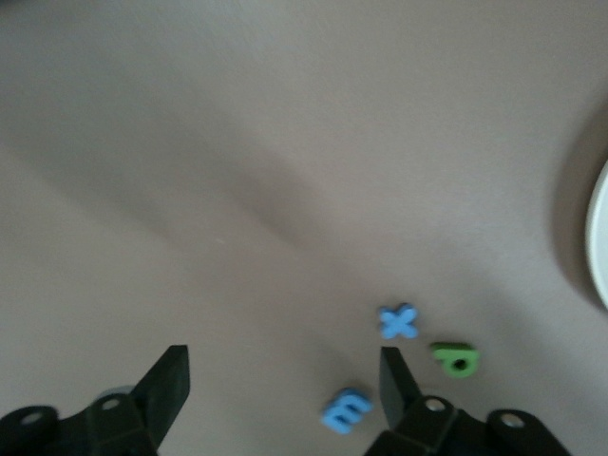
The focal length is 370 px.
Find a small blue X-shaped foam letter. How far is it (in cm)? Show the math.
Location: (397, 320)
Edges: (382, 322), (412, 320)
Size in pixels = sqrt((412 - 382)^2 + (322 - 320)^2) = 30 px
Physical size ≈ 2.2 cm
Distance = focal length * physical size / size in pixels = 370 * 2.2 / 30 = 27.1 cm
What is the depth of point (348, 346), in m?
0.282
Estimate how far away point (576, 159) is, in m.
0.236
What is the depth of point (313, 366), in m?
0.289
